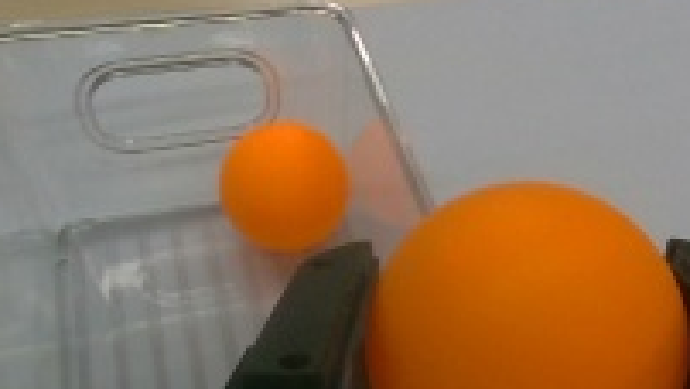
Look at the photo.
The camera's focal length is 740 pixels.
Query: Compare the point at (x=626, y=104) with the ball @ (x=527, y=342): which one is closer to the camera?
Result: the ball @ (x=527, y=342)
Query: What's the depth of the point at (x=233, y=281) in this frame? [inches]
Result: 9.5 inches
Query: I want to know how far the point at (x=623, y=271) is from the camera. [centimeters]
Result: 7.0 centimeters
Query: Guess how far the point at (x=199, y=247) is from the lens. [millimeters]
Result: 250 millimeters
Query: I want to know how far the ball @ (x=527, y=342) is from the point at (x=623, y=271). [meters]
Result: 0.012 meters
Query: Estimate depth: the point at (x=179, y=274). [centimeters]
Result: 24.3 centimeters
